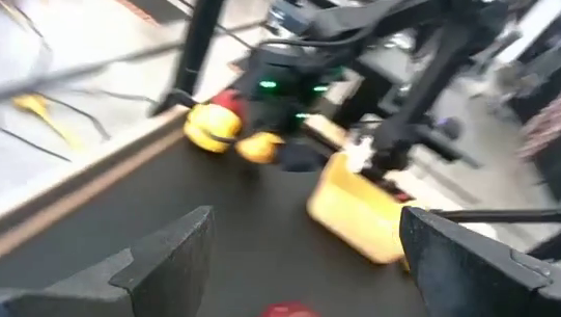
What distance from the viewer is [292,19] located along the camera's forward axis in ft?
3.227

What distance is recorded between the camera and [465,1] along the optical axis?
46.3 centimetres

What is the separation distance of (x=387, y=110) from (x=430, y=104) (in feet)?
1.359

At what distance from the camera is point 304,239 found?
22.13 inches

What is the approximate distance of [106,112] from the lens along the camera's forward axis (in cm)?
175.7

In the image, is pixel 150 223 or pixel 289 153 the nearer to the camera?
pixel 150 223

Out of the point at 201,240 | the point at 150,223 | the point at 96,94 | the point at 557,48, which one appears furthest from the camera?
the point at 557,48

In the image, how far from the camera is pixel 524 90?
5.351m

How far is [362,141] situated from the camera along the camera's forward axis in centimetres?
83.7

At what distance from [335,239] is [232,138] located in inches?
10.04

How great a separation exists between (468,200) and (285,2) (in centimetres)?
266.1

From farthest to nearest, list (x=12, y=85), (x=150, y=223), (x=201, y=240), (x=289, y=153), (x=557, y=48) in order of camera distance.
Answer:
(x=557, y=48)
(x=12, y=85)
(x=289, y=153)
(x=150, y=223)
(x=201, y=240)

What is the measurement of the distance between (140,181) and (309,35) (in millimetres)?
324

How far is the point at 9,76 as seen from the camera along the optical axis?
165.8cm

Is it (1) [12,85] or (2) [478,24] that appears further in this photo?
(1) [12,85]

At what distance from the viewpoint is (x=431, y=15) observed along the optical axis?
1.529ft

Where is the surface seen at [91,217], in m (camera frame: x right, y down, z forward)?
(-0.242, 0.076, 0.425)

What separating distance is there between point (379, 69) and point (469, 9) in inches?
19.70

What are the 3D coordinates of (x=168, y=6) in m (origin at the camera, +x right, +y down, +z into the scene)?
(-0.993, -1.340, 2.962)

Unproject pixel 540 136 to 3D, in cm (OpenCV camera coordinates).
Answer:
(358.9, -30.0, 460.9)

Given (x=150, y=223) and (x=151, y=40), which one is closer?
(x=150, y=223)

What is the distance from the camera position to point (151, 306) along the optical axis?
66mm

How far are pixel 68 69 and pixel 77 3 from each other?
829 mm
